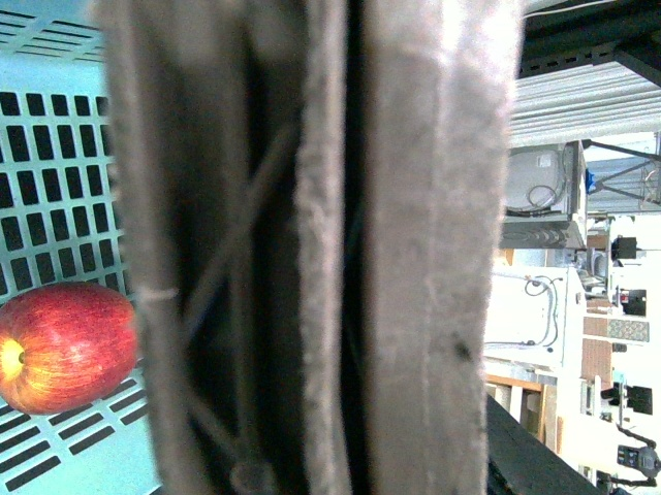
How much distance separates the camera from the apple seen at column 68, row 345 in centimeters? Around 21.0 centimetres
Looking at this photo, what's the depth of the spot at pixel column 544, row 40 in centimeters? Around 63.8 centimetres
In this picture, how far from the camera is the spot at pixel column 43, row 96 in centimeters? Around 24.5 centimetres
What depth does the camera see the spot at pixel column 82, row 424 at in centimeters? Around 25.7 centimetres
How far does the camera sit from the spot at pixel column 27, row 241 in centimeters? Around 25.1 centimetres
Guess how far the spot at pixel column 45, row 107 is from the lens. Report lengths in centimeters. Around 24.9 centimetres
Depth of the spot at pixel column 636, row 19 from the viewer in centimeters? Around 56.9 centimetres
